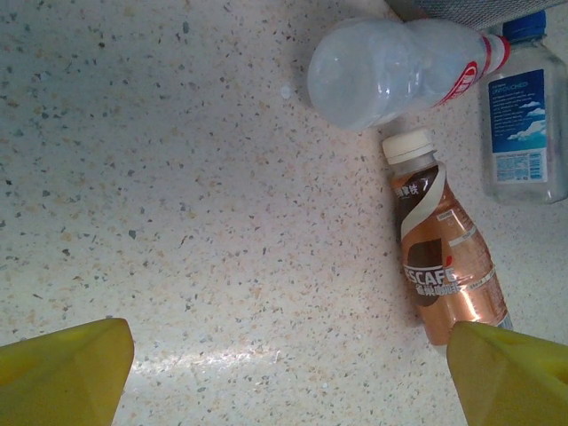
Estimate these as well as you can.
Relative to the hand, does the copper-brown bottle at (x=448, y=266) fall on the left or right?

right

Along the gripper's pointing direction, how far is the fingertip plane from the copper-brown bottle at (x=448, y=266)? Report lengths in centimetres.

11.8 centimetres

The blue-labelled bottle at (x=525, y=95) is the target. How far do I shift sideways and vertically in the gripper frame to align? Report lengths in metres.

0.194 metres to the right, 0.031 metres up

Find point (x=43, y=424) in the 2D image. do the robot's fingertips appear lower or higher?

higher

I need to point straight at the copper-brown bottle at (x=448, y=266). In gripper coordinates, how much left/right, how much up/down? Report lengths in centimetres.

10.4 centimetres to the right, 6.0 centimetres down

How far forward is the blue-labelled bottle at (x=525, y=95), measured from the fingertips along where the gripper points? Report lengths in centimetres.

23.0 centimetres

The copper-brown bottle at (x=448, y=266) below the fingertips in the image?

no

